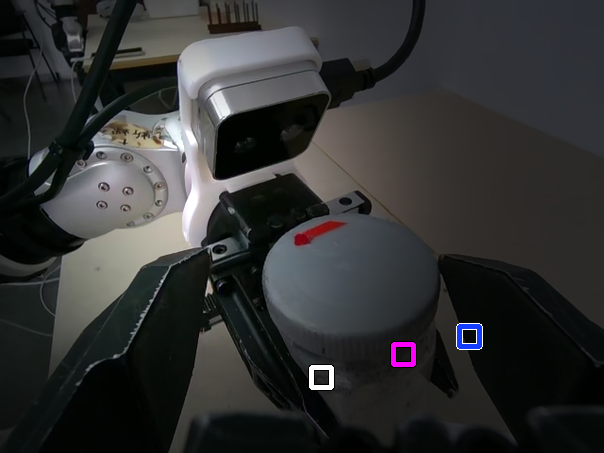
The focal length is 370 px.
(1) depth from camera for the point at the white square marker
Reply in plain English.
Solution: Seen from the camera, the point at the white square marker lies at a depth of 9.8 centimetres.
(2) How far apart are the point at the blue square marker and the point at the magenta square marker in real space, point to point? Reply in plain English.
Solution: The distance from the point at the blue square marker to the point at the magenta square marker is 1.6 centimetres.
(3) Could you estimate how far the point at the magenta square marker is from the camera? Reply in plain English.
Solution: The depth of the point at the magenta square marker is 9.2 centimetres.
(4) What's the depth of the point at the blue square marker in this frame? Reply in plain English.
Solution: From where the picture was taken, the point at the blue square marker is about 8.9 centimetres away.
